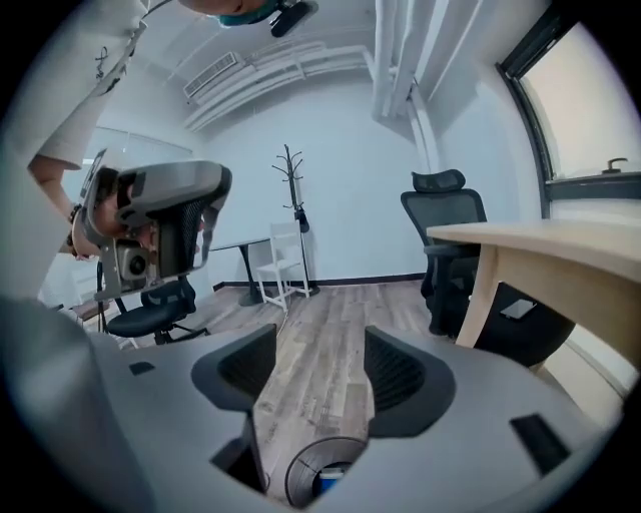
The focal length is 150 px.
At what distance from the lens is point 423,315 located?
107.6cm

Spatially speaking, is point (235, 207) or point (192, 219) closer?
point (192, 219)

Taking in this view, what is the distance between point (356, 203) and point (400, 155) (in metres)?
0.78

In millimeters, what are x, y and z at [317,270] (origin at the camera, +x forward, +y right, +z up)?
(1976, -29, -209)

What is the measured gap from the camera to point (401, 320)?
108.2cm

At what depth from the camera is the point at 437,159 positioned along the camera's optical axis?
96.5cm

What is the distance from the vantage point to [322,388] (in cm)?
63.9

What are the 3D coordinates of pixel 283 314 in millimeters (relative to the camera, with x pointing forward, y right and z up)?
(1431, -362, -600)

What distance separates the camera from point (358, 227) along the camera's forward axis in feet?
5.71

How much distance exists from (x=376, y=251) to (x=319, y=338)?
118.7 cm

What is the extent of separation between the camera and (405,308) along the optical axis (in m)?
1.23

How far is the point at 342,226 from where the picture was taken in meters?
1.78

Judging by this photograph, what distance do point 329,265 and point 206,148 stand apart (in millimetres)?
2873

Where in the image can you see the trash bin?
(300, 467)

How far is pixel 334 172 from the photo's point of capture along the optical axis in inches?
64.70

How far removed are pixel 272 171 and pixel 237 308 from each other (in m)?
1.77

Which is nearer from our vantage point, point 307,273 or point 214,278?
point 307,273

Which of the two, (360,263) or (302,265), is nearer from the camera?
(302,265)
